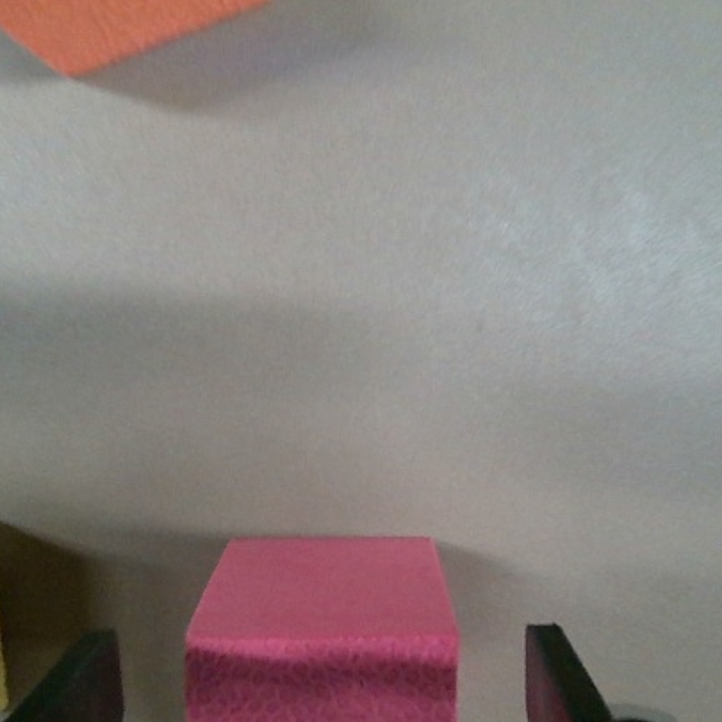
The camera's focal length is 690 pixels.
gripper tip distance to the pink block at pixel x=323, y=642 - 2.0 cm
